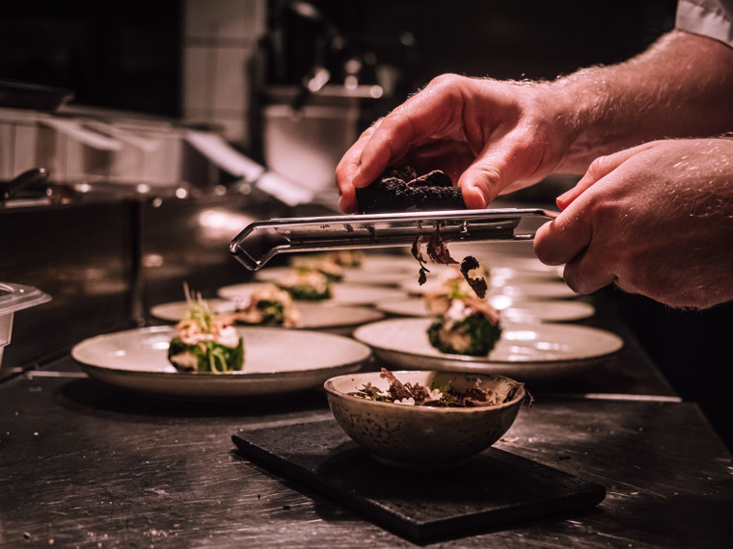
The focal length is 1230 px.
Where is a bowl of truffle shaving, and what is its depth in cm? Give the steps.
Location: (424, 414)
Opposite edges: (332, 410), (529, 405)
Apparent size = √((529 − 332)² + (410 − 405)²) = 197 px
True size ≈ 12.4 cm
Distance = focal length × true size / apparent size = 1230 × 12.4 / 197 = 77.4 cm
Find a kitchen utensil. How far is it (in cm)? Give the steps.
Location: (377, 231)
Opposite edges: (230, 246), (556, 214)
Apparent size = √((556 − 230)² + (246 − 214)²) = 328 px
True size ≈ 21.4 cm
Distance = focal length × true size / apparent size = 1230 × 21.4 / 328 = 80.2 cm
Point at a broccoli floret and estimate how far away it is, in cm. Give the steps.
Location: (205, 356)
Opposite edges: (168, 354), (243, 358)
Apparent size = √((243 − 168)² + (358 − 354)²) = 75 px
True size ≈ 6.1 cm
Distance = focal length × true size / apparent size = 1230 × 6.1 / 75 = 100.0 cm
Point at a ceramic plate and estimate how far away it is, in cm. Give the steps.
Location: (259, 366)
Opposite edges: (77, 360), (366, 357)
Apparent size = √((366 − 77)² + (360 − 357)²) = 289 px
True size ≈ 25.1 cm
Distance = focal length × true size / apparent size = 1230 × 25.1 / 289 = 106.8 cm
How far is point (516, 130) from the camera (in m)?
1.003
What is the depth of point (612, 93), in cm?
110.7
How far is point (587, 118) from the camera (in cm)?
107.8
